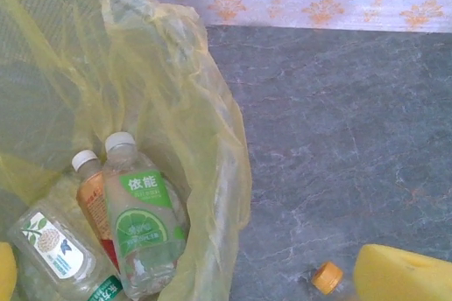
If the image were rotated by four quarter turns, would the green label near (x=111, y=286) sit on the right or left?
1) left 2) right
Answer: 1
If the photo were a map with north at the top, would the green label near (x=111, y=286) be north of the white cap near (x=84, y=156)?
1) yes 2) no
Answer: 2
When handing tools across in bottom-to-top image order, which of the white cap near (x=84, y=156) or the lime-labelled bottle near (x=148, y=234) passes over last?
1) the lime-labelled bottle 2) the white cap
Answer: 2
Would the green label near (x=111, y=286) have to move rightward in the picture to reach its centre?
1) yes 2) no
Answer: 1
